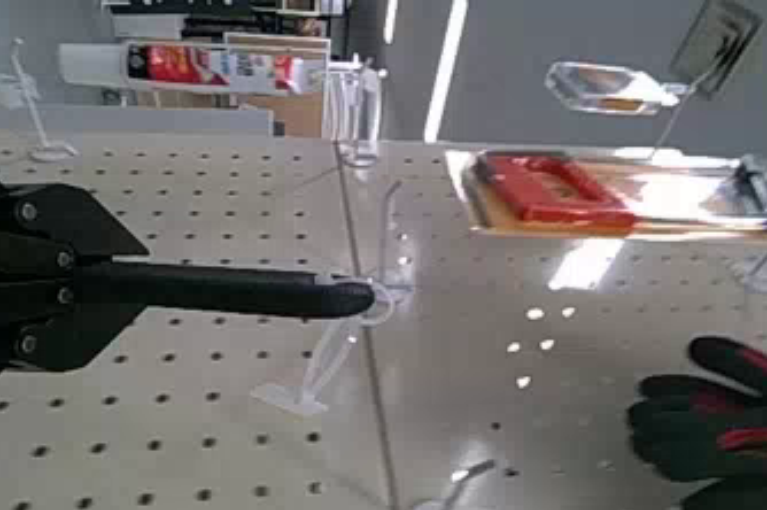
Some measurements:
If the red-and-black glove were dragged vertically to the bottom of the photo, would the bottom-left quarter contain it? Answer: no
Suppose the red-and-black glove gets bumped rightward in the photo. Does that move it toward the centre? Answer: no
